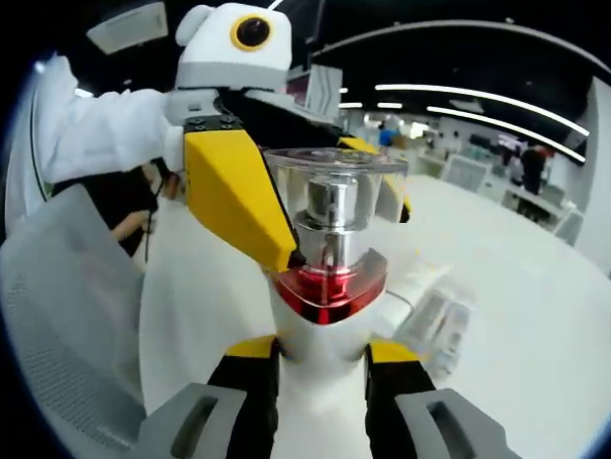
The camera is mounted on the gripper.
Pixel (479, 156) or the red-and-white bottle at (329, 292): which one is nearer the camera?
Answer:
The red-and-white bottle at (329, 292), by the look of it.
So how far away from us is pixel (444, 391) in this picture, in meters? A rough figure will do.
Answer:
I'd say 0.05 m.
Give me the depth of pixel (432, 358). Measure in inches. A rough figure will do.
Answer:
I'd say 5 in.
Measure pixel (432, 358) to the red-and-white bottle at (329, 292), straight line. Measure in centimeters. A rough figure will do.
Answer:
Straight line: 14 cm.
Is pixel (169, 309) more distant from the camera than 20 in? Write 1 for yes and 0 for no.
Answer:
0
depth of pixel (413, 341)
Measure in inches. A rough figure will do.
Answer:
Somewhere near 6 in.
